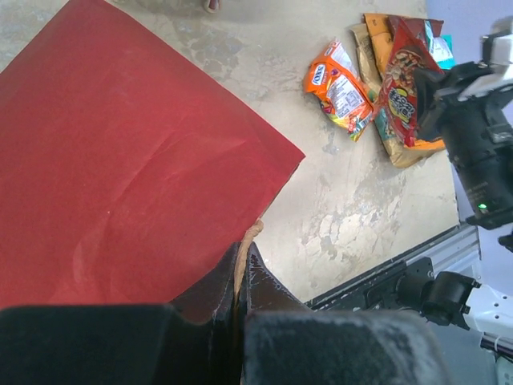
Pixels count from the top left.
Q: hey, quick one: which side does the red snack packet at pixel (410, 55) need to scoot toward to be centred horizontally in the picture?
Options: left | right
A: left
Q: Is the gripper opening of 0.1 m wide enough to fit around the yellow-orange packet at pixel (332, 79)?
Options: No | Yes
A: Yes
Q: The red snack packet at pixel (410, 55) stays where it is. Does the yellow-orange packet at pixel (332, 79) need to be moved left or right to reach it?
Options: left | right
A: right
